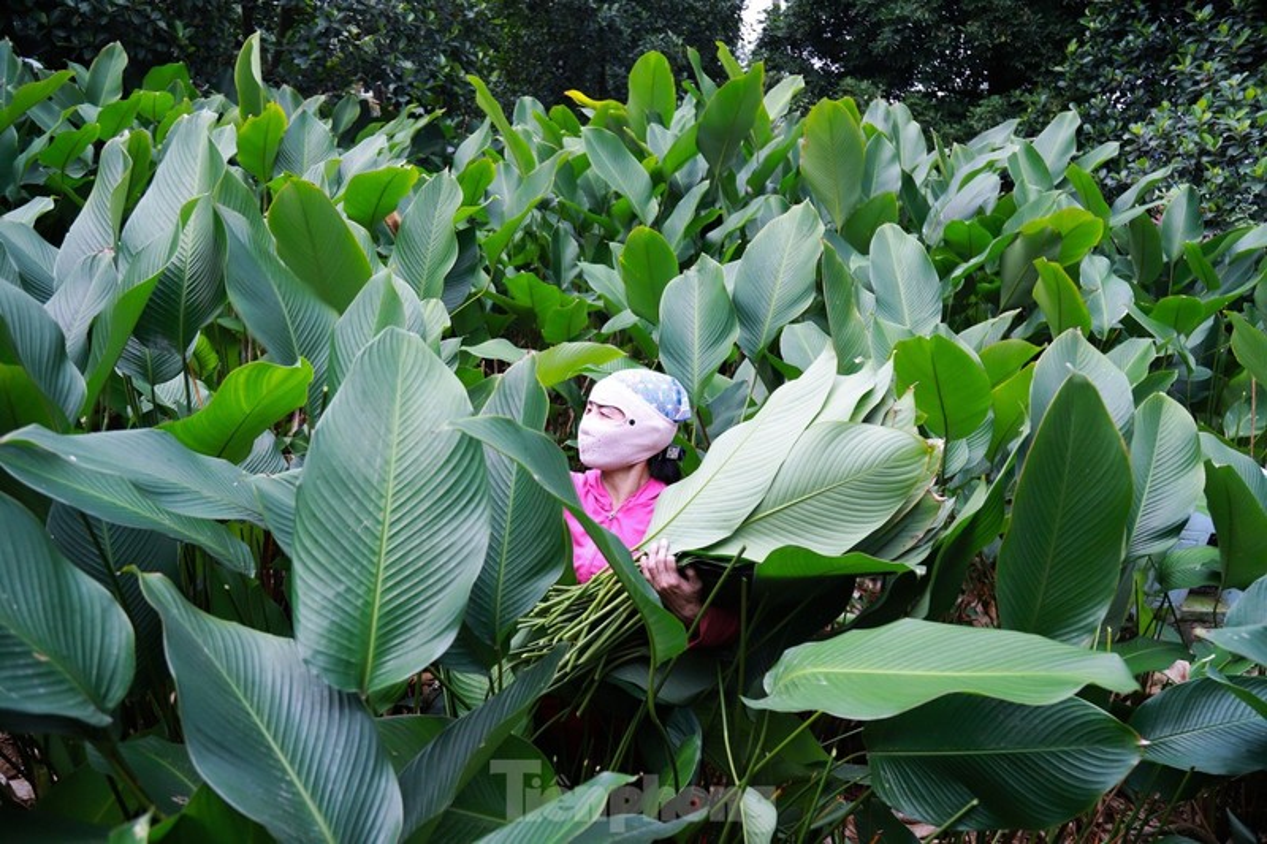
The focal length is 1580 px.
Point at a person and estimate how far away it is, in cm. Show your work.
Location: (635, 490)
Edge pixels: (610, 376), (692, 645)
Apparent size = √((692 − 610)² + (645 − 376)²) = 281 px
Real size ≈ 58.7 cm
Distance = focal length × real size ÷ apparent size = 1580 × 58.7 ÷ 281 = 330.1 cm
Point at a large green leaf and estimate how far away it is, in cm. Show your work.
Location: (932, 670)
Edge pixels: (745, 699), (1125, 664)
Apparent size = √((1125 − 745)² + (699 − 664)²) = 382 px
Real size ≈ 56.6 cm
Distance = focal length × real size ÷ apparent size = 1580 × 56.6 ÷ 382 = 234.1 cm
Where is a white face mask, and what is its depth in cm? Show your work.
Location: (621, 429)
Edge pixels: (577, 429), (677, 428)
Apparent size = √((677 − 577)² + (429 − 428)²) = 100 px
Real size ≈ 20.8 cm
Distance = focal length × real size ÷ apparent size = 1580 × 20.8 ÷ 100 = 328.6 cm
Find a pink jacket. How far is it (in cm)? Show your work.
Location: (631, 537)
Edge pixels: (572, 472), (726, 642)
Apparent size = √((726 − 572)² + (642 − 472)²) = 229 px
Real size ≈ 48.0 cm
Distance = focal length × real size ÷ apparent size = 1580 × 48.0 ÷ 229 = 331.2 cm
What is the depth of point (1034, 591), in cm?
258.5
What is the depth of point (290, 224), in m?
3.201
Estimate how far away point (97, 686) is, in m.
2.230
